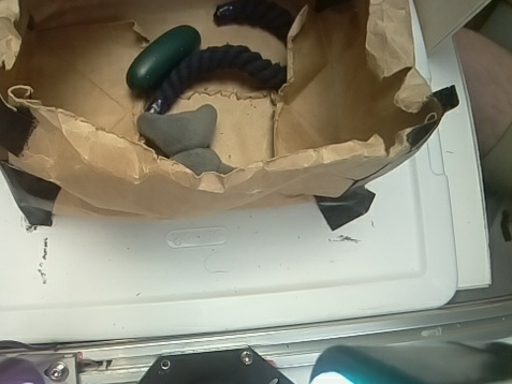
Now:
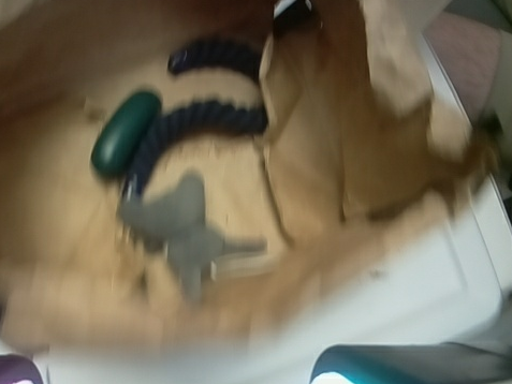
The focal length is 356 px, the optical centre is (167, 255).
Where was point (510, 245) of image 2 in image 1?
[480, 250]
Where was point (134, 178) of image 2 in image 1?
[159, 102]
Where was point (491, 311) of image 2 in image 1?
[442, 300]
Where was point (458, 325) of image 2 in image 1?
[409, 304]
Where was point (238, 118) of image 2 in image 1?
[262, 68]
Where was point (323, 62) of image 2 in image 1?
[349, 41]
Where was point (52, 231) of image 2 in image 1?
hidden
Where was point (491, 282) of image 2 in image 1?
[451, 277]
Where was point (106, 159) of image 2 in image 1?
[139, 74]
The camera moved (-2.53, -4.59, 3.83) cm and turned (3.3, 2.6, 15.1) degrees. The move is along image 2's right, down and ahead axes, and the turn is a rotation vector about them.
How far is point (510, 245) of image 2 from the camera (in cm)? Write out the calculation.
Same point in image 1: (480, 250)
Lens distortion: too large to triangulate
Depth ≈ 24.8 cm
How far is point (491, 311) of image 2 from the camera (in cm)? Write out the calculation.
Same point in image 1: (442, 300)
Lens distortion: too large to triangulate
Depth ≈ 24.1 cm
